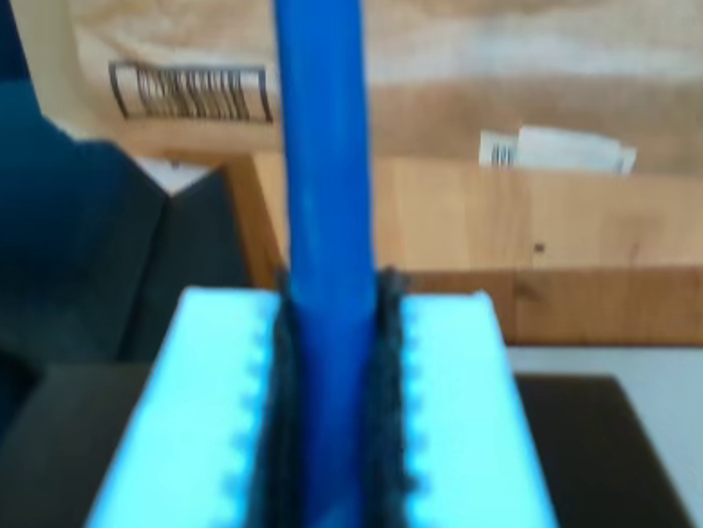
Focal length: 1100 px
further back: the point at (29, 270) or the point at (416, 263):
the point at (29, 270)
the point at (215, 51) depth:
0.511 m
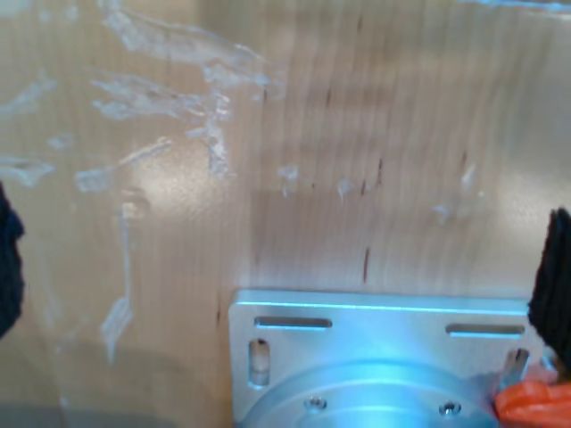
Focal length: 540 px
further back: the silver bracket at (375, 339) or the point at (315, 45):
the silver bracket at (375, 339)
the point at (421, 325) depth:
0.211 m
